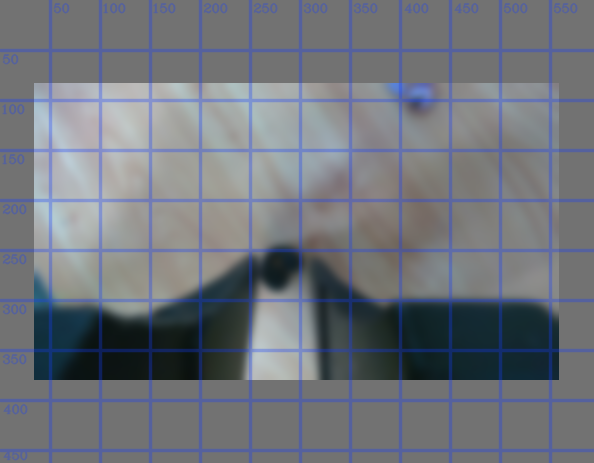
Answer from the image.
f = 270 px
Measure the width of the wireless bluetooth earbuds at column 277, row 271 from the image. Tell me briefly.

My estimate is 1.8 centimetres.

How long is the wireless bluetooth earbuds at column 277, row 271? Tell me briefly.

close to 2.7 centimetres

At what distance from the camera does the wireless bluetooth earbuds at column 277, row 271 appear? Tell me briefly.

Looks like 15.4 centimetres.

